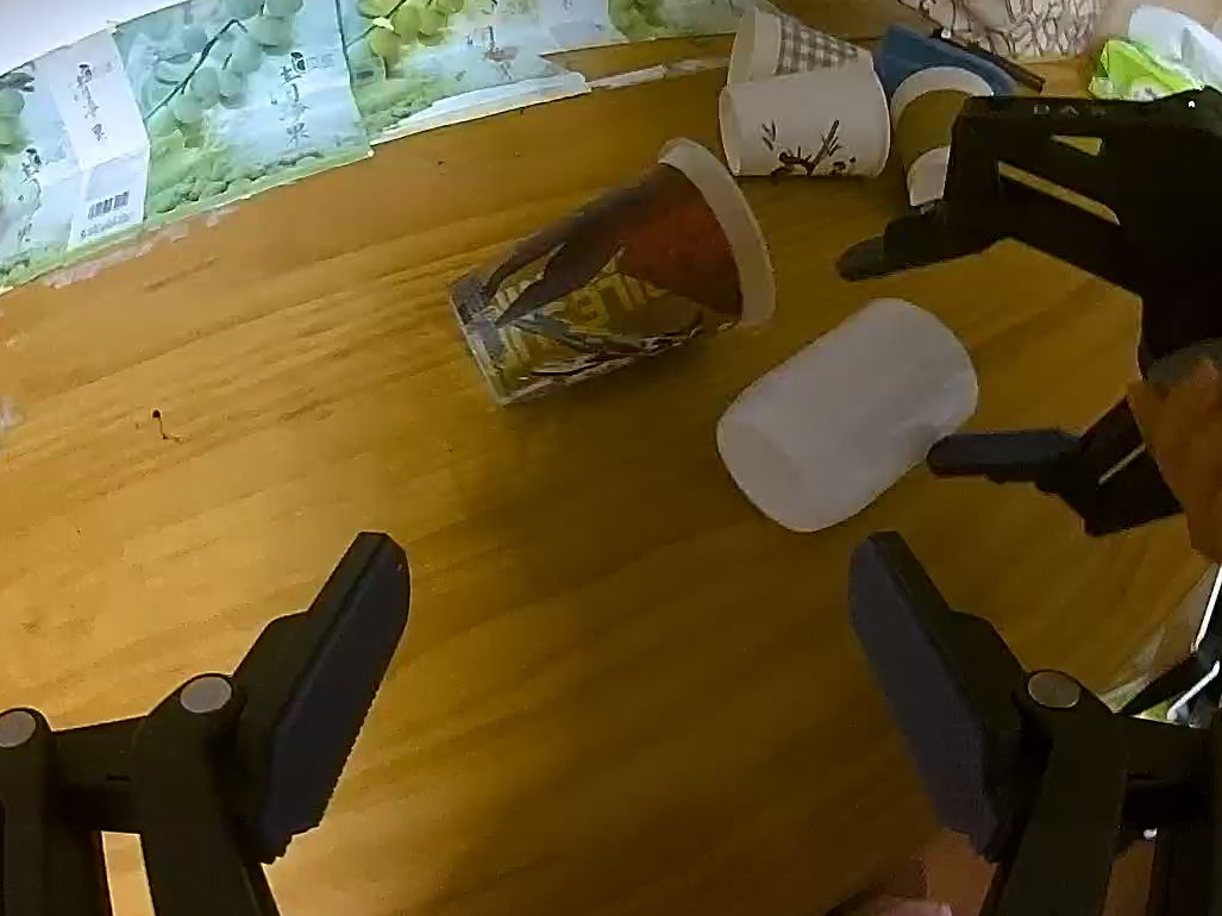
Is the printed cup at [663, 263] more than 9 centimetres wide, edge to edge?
No.
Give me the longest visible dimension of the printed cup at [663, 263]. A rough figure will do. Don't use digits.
Eleven centimetres.
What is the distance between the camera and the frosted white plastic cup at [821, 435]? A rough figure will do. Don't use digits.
Twenty-four centimetres.
